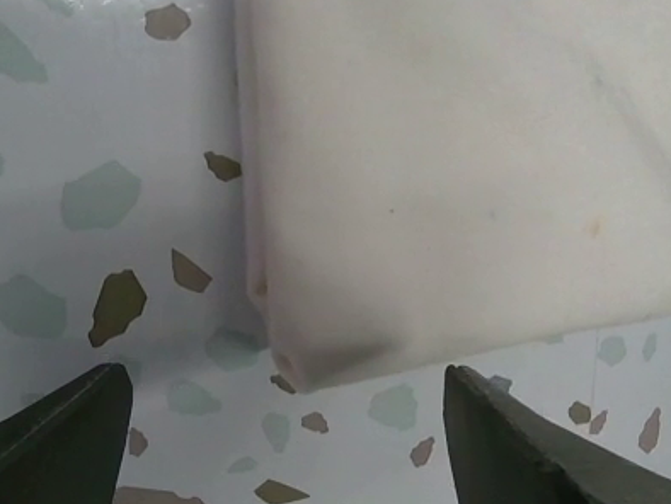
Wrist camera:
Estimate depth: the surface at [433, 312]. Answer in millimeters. The surface at [433, 312] sits about 176mm away.
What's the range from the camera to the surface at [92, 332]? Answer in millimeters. It's roughly 161mm from the lens.
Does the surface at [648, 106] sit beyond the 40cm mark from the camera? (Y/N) N
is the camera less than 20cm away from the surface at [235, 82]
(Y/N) Y
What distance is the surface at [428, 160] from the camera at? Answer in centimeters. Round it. About 17cm from the camera.
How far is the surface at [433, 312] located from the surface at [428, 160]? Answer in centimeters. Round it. Around 4cm.
